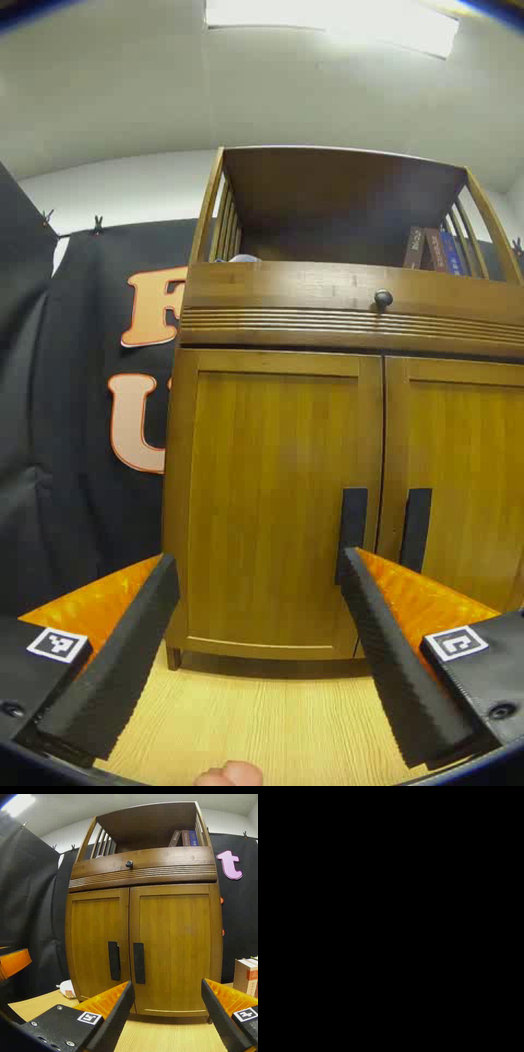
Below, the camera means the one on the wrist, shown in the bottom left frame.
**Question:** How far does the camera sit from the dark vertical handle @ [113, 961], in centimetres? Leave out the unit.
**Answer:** 41.5

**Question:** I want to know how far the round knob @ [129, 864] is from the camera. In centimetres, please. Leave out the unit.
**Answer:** 42.8

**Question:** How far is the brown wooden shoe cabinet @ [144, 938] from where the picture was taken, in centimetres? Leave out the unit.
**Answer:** 42.5

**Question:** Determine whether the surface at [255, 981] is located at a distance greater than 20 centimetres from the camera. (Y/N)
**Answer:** Y

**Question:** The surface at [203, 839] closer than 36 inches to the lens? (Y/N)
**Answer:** Y

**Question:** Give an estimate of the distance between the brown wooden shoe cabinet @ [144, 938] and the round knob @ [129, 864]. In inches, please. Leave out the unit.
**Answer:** 10.7

